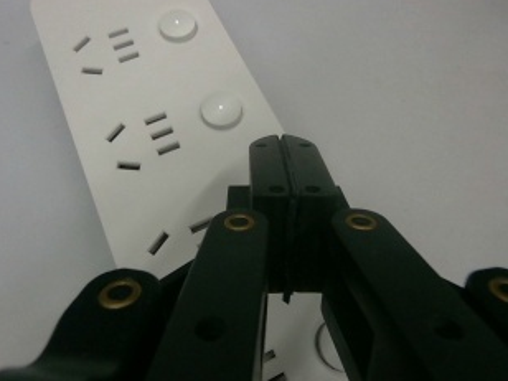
Query: For the strip, the stationary target, which direction must the round button be moved horizontally in the image?
Result: left
Query: Quick check: is the round button less than 3 centimetres wide?
Result: yes
